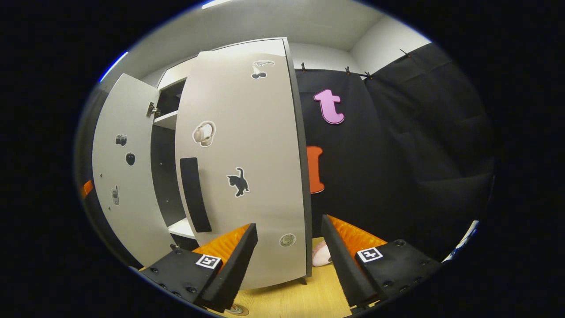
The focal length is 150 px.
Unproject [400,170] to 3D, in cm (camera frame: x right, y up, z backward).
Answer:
(82.9, -6.6, -75.2)

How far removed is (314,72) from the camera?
0.896m

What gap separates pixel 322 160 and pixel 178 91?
909 millimetres

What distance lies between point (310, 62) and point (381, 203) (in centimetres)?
144.5

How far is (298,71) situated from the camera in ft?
2.950

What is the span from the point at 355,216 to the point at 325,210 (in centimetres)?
24.4

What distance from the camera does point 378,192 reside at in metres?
0.861

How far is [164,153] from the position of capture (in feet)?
1.379

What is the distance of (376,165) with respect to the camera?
34.21 inches

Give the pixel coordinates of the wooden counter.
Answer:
(304, 296)

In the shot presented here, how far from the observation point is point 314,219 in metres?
0.885

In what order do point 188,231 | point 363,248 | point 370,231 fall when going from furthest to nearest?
point 370,231 > point 188,231 > point 363,248

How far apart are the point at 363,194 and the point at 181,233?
1081 mm

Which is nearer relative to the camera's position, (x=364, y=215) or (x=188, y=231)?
(x=188, y=231)

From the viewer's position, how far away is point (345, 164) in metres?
0.884

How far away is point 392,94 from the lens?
2.281 feet

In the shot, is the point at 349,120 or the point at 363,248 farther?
the point at 349,120

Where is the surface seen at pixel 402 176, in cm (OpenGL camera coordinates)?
(83.7, -10.8, -73.1)
